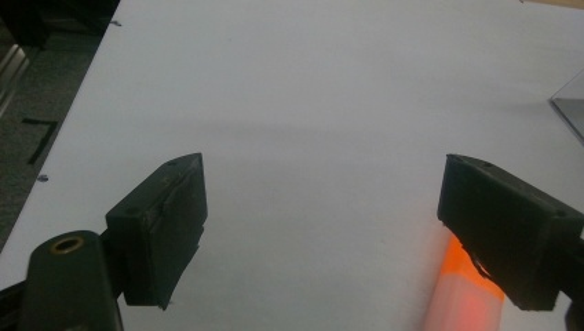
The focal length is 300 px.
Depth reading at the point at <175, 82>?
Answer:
The depth is 182 millimetres.
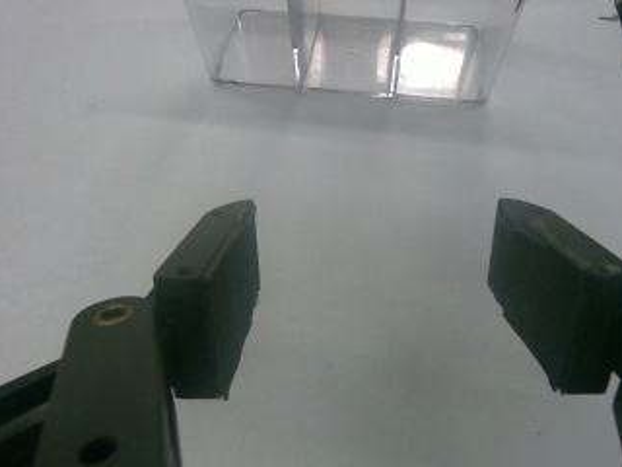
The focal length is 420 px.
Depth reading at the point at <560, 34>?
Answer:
The depth is 202 millimetres.
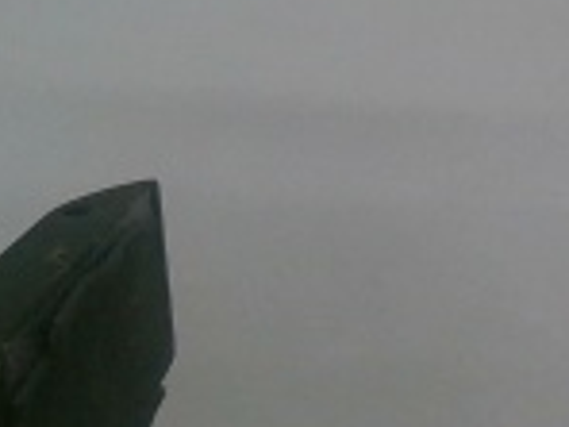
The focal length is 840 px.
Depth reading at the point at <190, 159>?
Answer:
The depth is 166 millimetres.
